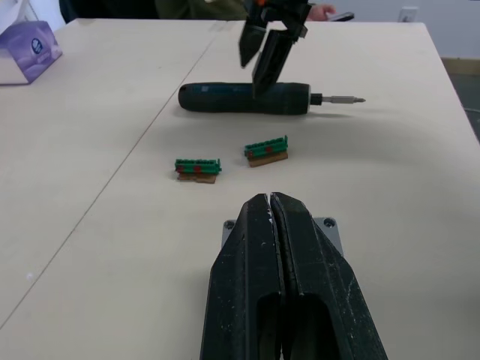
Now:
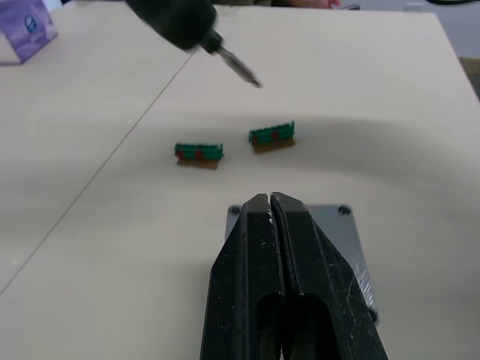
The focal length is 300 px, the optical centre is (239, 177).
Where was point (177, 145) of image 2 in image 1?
[177, 160]
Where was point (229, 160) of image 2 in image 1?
[226, 174]
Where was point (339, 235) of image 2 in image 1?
hidden
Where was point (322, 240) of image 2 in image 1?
on the gripper
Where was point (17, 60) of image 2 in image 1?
[25, 81]
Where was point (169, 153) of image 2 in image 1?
[170, 169]
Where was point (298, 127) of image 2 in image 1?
[290, 142]
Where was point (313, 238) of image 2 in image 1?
on the gripper
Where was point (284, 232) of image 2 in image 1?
on the gripper
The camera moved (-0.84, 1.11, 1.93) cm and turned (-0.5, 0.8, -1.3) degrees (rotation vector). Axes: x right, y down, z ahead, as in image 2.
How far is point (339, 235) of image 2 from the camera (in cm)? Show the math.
Same point in image 1: hidden, so can't triangulate
Depth ≈ 16.8 cm
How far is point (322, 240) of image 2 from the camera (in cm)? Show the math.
Same point in image 1: it moves with the camera, so can't triangulate
Depth ≈ 6.9 cm
